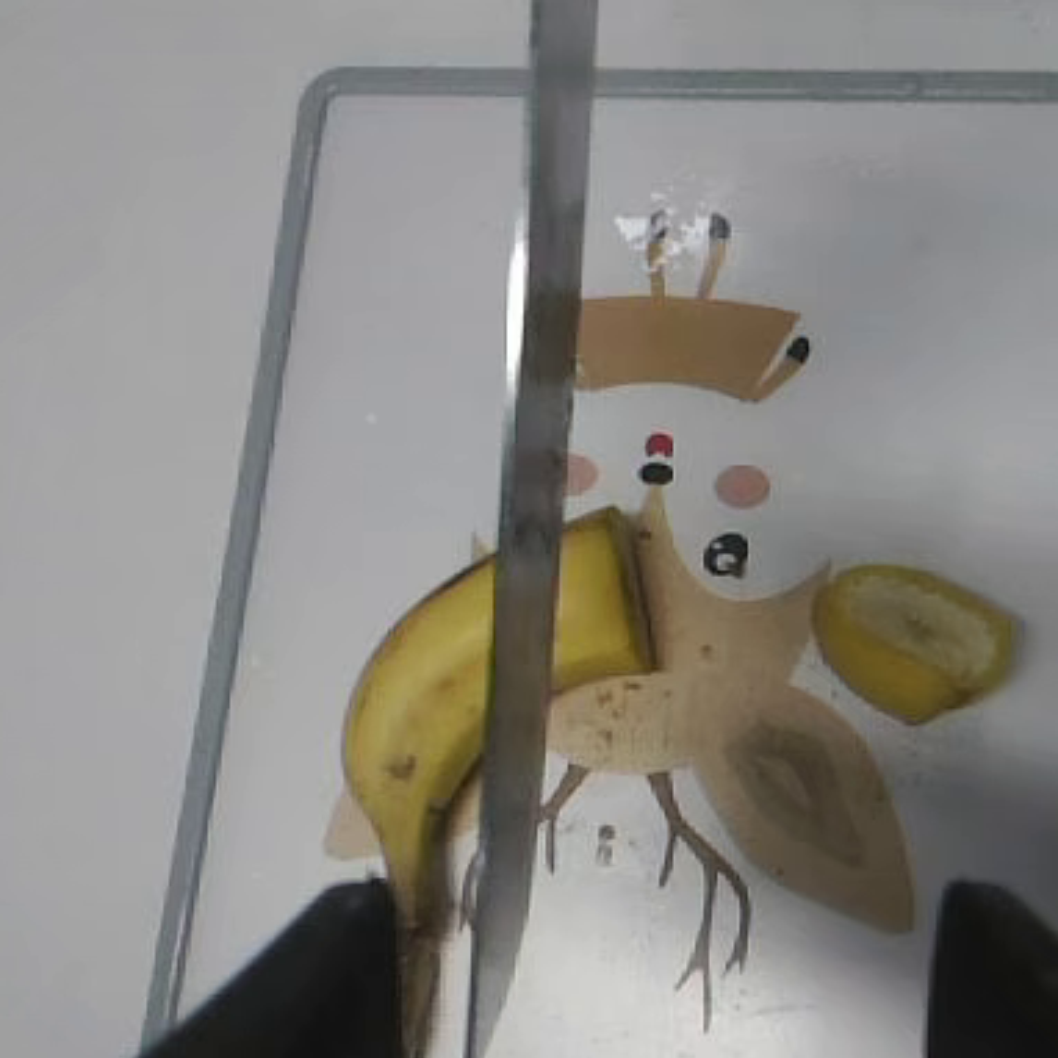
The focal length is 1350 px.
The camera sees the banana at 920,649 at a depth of 11.6 in.
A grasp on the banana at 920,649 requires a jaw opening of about 1.7 in.
